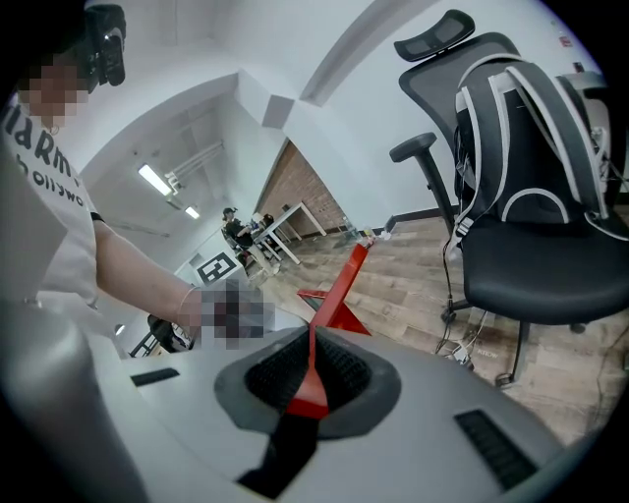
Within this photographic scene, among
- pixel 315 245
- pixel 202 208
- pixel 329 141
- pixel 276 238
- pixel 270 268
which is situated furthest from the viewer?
pixel 202 208

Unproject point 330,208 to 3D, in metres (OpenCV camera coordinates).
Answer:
(0.263, -0.669, 2.081)

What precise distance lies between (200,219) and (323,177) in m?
5.15

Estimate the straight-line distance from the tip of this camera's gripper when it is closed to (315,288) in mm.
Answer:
1450

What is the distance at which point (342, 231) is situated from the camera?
7.459 ft

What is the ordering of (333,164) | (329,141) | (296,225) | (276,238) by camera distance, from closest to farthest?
(329,141), (333,164), (276,238), (296,225)

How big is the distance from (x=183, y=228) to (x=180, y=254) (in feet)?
3.15

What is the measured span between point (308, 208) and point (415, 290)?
2091mm

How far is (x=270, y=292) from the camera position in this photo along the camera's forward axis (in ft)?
7.54

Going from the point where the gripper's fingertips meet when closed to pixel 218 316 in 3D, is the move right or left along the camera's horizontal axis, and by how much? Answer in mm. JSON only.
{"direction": "left", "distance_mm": 116}

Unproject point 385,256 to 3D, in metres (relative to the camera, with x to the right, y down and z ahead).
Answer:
(0.613, 0.016, 1.168)

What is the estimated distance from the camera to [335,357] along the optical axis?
0.08 meters

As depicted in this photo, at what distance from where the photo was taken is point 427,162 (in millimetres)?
257

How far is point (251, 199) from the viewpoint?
12.089 ft

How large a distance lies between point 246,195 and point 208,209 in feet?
6.99

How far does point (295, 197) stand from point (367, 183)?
151.5cm

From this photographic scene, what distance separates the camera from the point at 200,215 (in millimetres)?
4480

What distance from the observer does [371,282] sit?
1067mm

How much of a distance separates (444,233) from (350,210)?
92.9cm

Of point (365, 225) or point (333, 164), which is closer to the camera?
point (333, 164)

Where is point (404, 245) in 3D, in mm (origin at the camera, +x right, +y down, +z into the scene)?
(761, -82, 1114)

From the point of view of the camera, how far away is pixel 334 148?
43.50 inches

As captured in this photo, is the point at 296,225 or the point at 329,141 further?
the point at 296,225

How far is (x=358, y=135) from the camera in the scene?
3.357 ft

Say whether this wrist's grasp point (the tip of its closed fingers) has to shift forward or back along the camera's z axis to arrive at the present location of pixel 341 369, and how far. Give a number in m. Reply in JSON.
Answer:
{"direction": "back", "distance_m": 0.032}

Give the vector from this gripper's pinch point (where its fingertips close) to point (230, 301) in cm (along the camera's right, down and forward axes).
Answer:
(-10.3, 0.9, 7.4)

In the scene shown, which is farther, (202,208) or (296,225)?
(202,208)
